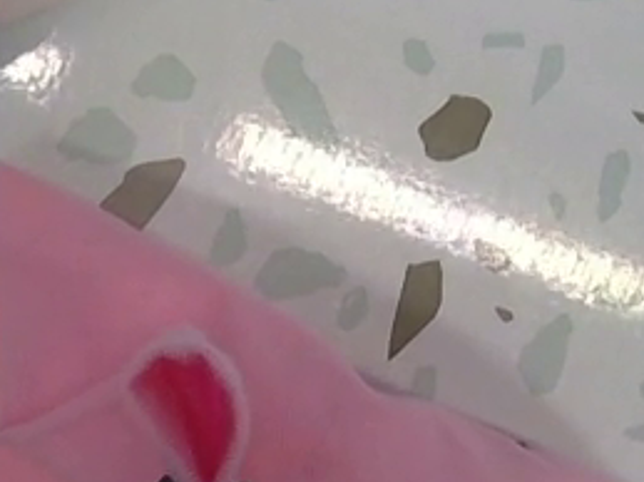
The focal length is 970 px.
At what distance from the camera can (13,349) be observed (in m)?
0.211

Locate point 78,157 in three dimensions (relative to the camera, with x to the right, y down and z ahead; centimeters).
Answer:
(-5.8, -1.9, 23.0)

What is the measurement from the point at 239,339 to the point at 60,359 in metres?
0.040

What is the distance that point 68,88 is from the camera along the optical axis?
0.748 feet

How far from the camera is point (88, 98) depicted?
229 mm

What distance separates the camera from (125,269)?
21.8 centimetres

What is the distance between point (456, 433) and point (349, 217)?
6.0 centimetres

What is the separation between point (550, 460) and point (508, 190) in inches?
2.86

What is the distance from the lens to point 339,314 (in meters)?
0.244

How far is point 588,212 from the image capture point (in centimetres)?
25.3

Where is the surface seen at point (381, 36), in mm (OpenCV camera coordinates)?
(14, -49, 240)

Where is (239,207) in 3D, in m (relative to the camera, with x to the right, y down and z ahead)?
(-0.020, -0.008, 0.237)

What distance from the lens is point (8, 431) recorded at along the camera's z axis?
21.5 cm

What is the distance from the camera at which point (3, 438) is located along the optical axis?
0.221 meters

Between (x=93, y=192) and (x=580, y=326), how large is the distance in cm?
12.9

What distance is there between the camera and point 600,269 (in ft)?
0.837

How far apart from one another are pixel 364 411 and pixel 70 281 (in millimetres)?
74
